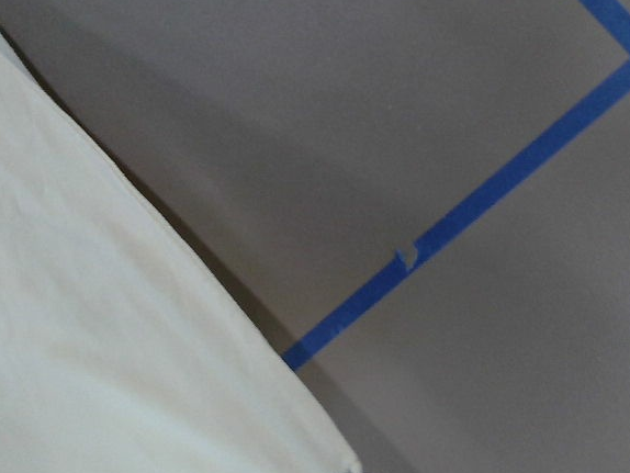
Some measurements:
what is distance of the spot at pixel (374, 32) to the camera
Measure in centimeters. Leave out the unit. 22
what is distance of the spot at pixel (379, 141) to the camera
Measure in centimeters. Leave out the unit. 22
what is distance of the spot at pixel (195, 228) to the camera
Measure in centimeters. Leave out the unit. 24
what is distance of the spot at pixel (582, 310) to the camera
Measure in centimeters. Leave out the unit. 22
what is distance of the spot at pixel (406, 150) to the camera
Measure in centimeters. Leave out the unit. 22
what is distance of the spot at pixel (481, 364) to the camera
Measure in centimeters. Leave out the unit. 23
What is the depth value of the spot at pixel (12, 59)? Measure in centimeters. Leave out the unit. 25
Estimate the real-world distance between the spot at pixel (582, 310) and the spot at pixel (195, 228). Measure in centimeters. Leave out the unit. 18
